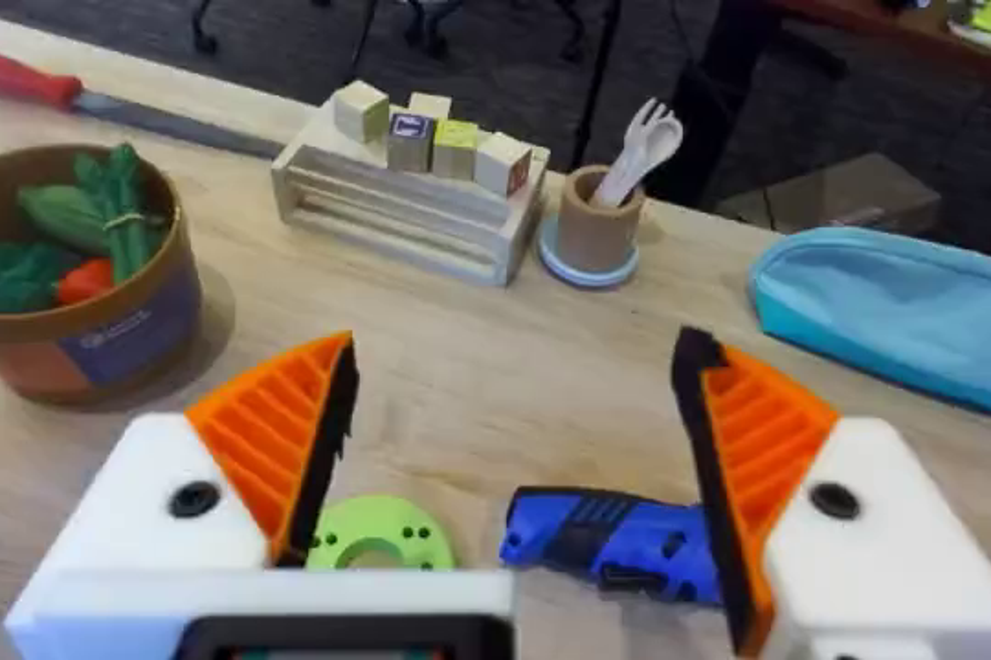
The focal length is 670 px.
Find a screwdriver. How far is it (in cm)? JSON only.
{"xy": [612, 539], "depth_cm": 35.2}
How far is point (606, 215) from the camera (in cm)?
46.3
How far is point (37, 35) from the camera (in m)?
0.64
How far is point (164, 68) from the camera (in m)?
0.63
